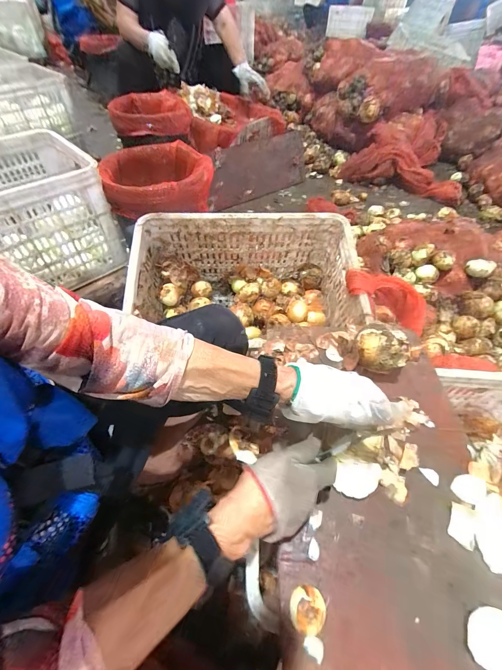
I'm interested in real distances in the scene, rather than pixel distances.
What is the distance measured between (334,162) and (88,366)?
1839 millimetres

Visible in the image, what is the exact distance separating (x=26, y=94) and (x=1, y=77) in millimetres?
207

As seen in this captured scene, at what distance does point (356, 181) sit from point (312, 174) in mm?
250

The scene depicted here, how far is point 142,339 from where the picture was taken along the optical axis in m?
0.295

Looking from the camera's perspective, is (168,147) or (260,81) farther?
(260,81)

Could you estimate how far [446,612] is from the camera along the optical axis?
32.2 centimetres

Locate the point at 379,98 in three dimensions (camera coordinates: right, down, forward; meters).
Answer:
(0.642, -1.183, 1.451)

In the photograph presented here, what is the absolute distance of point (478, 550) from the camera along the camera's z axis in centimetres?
35.3

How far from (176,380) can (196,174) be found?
737 mm

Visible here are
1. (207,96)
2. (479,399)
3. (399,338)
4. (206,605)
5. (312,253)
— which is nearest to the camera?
(399,338)

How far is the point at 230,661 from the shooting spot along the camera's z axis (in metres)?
0.460

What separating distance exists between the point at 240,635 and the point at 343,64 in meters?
2.524

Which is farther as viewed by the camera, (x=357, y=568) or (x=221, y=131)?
(x=221, y=131)

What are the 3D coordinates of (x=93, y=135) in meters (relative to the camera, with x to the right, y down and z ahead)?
(-1.068, -1.351, 1.963)

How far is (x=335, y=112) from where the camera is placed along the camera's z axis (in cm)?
175.0

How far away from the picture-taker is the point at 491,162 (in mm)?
1521

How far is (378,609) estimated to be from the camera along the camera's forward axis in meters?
0.323

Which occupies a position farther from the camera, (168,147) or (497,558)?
(168,147)

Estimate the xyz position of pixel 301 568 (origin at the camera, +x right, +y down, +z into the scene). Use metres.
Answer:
(0.059, 0.274, 0.340)

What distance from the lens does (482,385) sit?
1.801 feet

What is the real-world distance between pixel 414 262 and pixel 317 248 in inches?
14.52

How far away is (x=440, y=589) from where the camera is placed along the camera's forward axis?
335mm

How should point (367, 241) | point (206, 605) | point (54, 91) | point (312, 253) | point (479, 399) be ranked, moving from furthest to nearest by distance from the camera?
point (54, 91) > point (367, 241) > point (312, 253) > point (479, 399) > point (206, 605)
